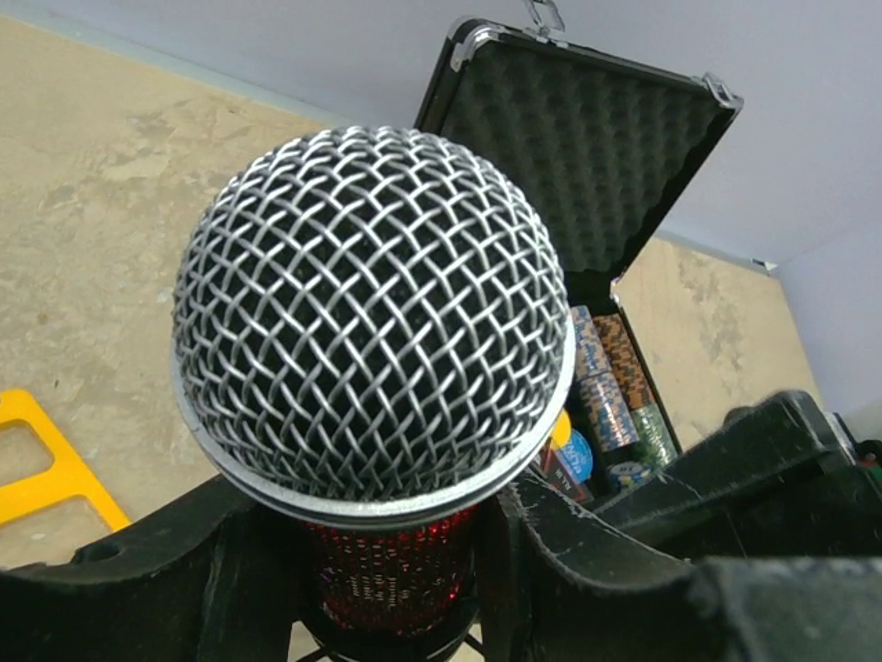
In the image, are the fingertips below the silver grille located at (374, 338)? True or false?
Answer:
True
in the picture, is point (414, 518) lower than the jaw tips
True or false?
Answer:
True
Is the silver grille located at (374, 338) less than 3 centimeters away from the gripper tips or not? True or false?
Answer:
False
